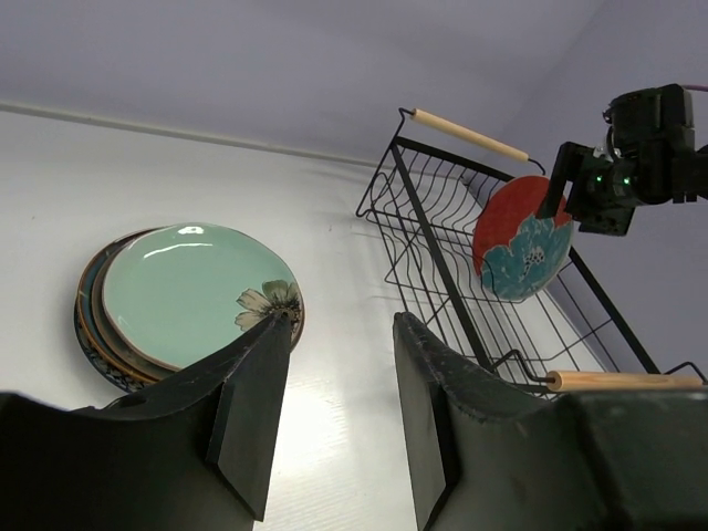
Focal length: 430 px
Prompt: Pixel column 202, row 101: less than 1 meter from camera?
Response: yes

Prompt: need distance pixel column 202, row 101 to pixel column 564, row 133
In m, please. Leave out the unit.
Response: 0.708

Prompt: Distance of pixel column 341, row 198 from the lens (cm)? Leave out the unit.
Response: 76.4

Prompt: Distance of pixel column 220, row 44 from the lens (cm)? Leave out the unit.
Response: 62.9

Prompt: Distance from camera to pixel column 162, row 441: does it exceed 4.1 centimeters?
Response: yes

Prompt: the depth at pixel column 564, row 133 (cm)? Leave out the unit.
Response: 89.2

